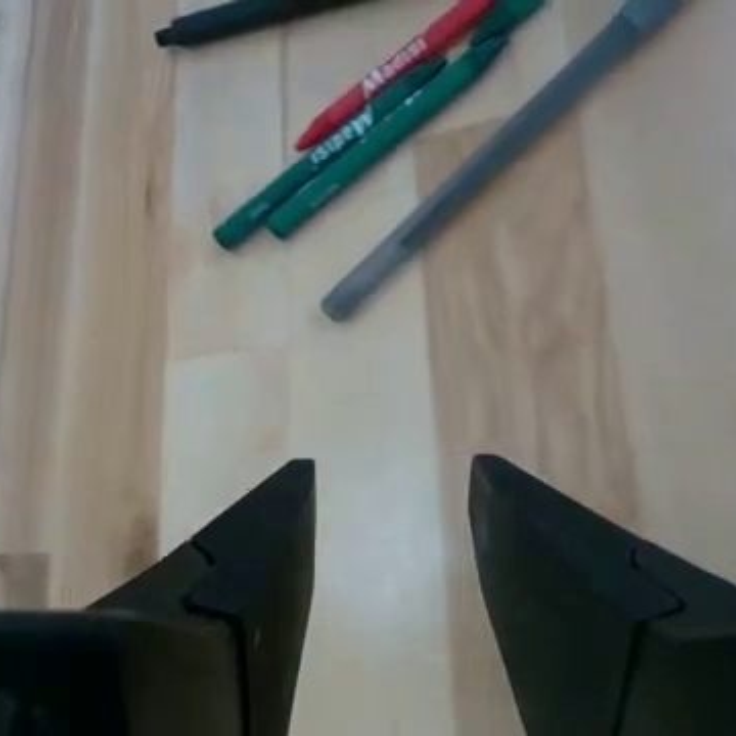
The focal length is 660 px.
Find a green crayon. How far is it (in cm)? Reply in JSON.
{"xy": [242, 223], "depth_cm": 20.8}
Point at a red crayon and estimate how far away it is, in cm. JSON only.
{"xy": [420, 48], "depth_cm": 19.7}
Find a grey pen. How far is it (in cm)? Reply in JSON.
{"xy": [520, 125], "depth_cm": 18.2}
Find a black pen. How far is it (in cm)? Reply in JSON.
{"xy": [182, 31], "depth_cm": 23.8}
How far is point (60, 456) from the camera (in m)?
0.22
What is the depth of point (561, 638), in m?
0.07
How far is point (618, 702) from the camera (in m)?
0.06
